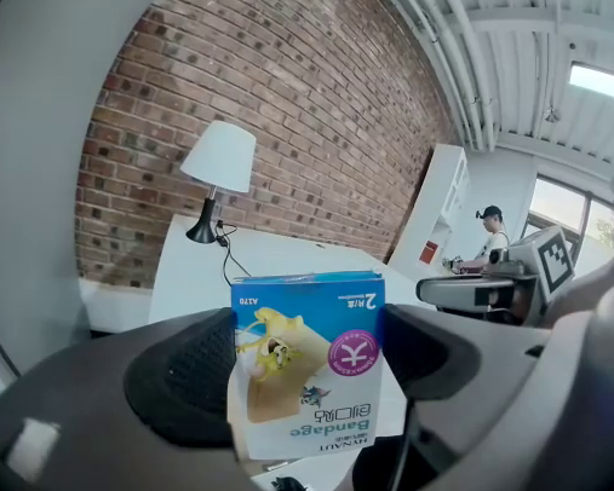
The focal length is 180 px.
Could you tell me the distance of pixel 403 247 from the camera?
5.277 feet

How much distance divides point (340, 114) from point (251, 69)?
19.77 inches

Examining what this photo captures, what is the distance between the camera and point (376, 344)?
0.301 feet

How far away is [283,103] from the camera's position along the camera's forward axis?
0.641 m

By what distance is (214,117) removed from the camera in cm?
53.9

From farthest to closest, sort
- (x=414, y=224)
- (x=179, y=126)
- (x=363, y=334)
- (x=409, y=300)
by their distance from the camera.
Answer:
(x=414, y=224) > (x=409, y=300) > (x=179, y=126) > (x=363, y=334)

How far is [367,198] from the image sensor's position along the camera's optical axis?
1.217 metres

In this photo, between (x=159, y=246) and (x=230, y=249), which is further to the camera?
(x=159, y=246)

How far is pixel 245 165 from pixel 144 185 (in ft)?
1.380

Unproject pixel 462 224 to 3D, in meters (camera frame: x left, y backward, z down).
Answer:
(-1.904, -1.863, -0.201)

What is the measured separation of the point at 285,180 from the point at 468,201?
234.0 cm

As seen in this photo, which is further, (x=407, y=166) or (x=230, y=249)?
(x=407, y=166)

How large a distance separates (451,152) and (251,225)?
175.7cm

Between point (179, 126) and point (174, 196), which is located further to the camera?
point (174, 196)

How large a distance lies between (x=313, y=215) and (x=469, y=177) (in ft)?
6.629

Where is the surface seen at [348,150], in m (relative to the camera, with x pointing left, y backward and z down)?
(-0.237, -0.940, -0.535)

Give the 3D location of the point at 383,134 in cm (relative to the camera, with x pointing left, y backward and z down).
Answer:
(-51.3, -102.7, -72.1)

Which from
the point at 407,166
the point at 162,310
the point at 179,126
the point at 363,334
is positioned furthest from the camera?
the point at 407,166

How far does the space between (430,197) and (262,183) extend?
1460mm

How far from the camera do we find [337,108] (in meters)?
0.775

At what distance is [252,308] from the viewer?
0.297ft

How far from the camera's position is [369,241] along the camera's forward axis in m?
1.470

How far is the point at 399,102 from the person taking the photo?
3.175ft
